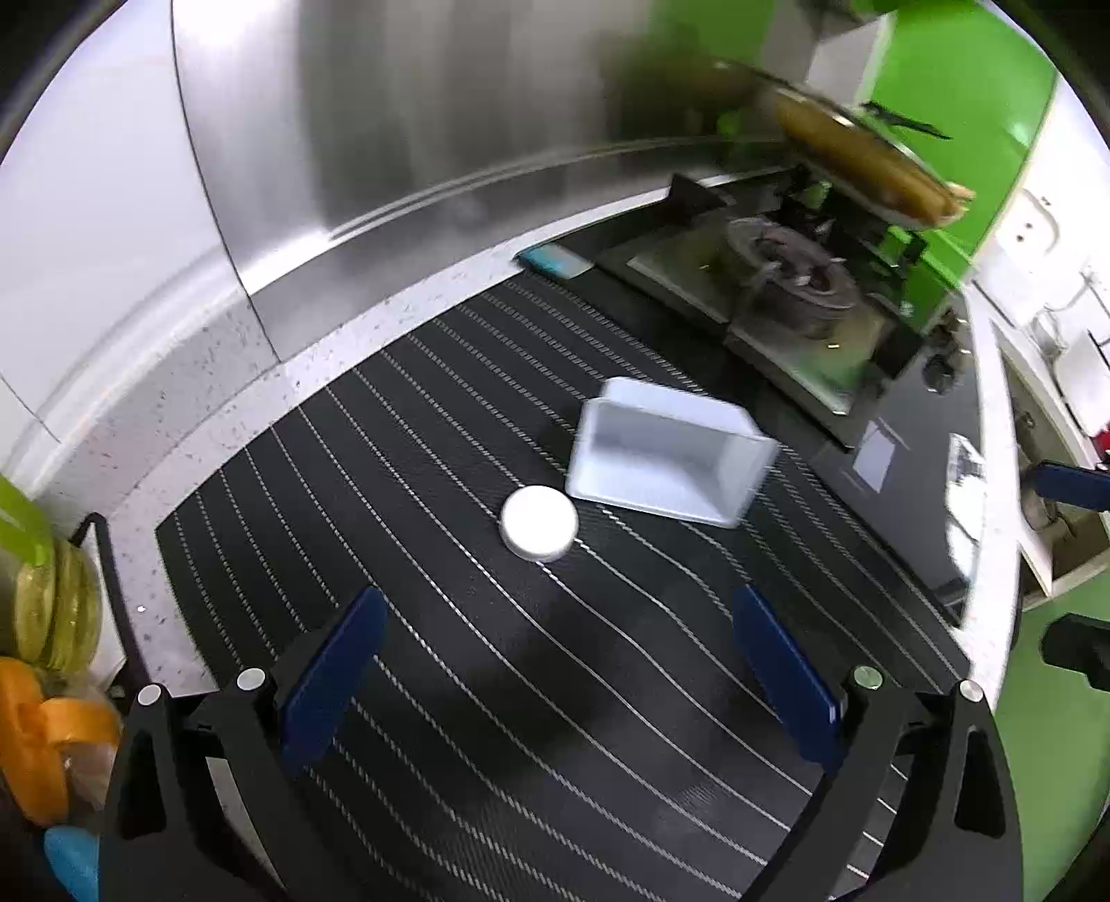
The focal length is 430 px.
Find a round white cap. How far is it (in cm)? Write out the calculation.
Location: (540, 522)
Endpoints: (500, 513), (576, 534)
Span in the image = √((576 − 500)² + (534 − 513)²) = 79 px
Real span ≈ 3.3 cm
Depth = focal length × real span / span in the image = 430 × 3.3 / 79 = 18.0 cm
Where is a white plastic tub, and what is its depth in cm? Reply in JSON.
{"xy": [667, 455], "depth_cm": 18.7}
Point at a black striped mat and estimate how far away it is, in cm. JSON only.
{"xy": [521, 694], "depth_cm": 15.4}
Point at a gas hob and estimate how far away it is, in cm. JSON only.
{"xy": [784, 299], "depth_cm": 25.3}
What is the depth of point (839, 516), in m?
0.21
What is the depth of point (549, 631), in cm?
16.9
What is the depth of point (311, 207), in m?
0.18
